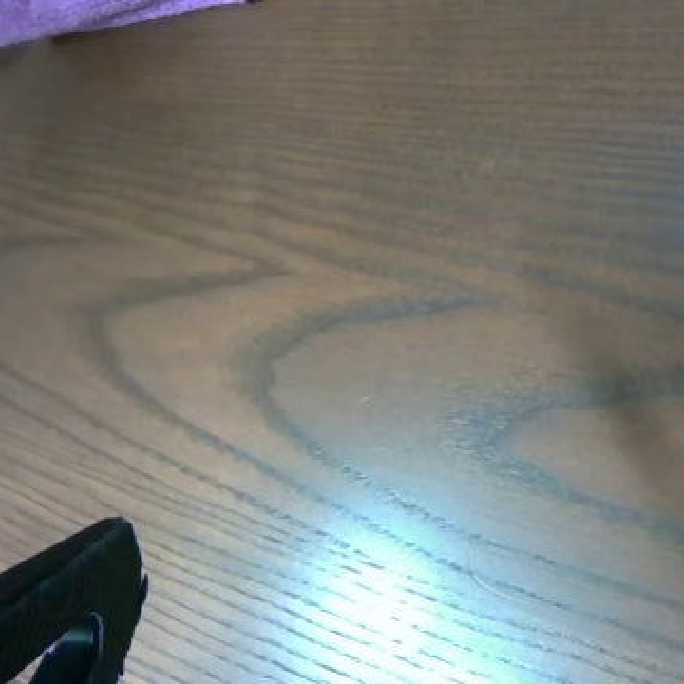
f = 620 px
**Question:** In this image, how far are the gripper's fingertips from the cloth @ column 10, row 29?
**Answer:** 33.3 cm

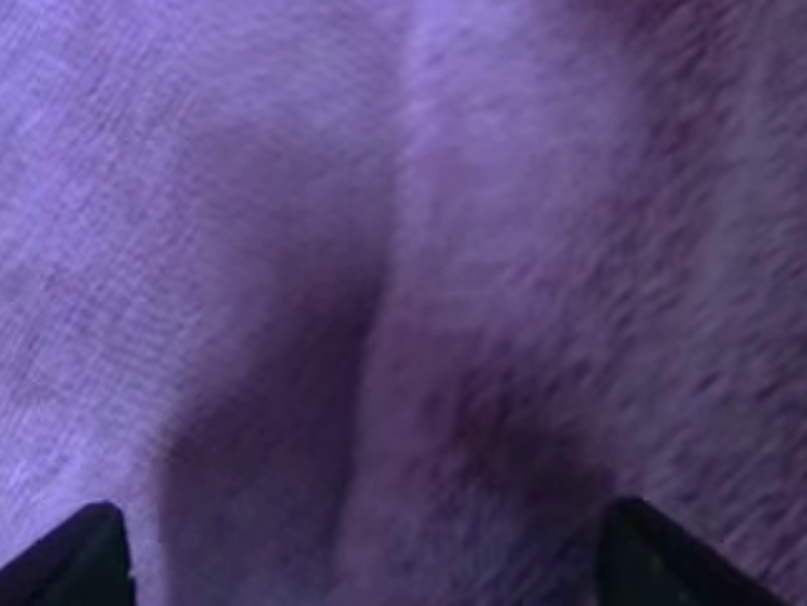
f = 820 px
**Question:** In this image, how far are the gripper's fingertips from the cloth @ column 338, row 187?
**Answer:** 5.0 cm

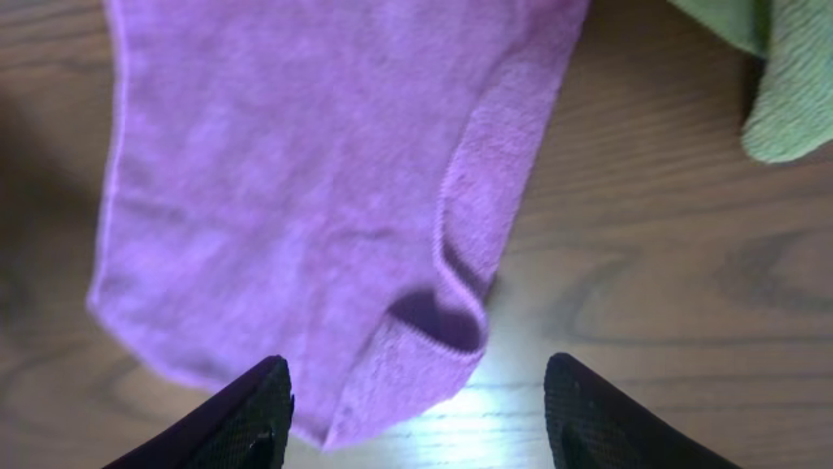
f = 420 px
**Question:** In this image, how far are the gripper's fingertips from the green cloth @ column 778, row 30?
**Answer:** 19.3 cm

